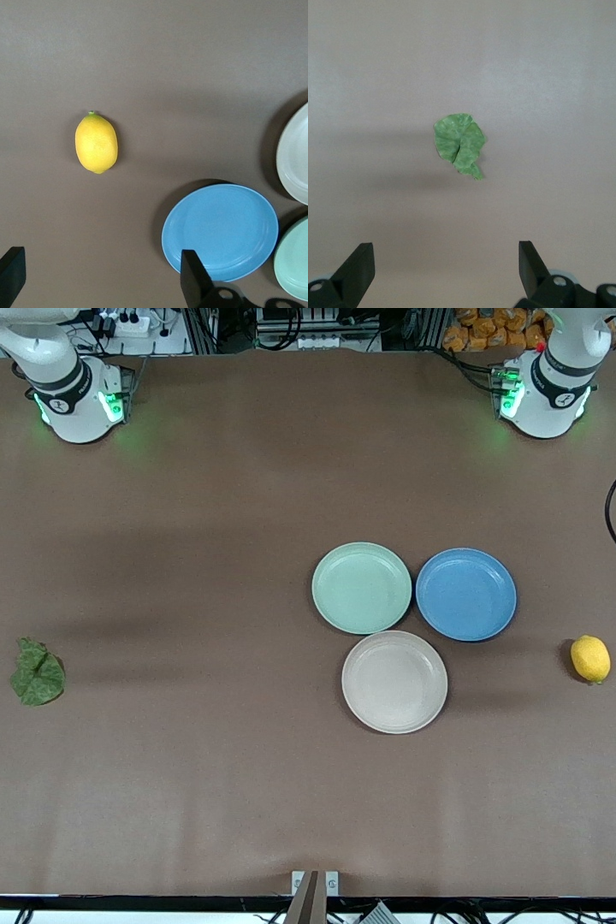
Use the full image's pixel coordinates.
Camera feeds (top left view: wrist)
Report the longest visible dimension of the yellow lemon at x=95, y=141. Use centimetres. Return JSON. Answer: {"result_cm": 8.7}
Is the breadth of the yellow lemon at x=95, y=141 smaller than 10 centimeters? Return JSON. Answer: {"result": true}
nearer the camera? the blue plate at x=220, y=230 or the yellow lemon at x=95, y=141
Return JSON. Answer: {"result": "yellow lemon"}
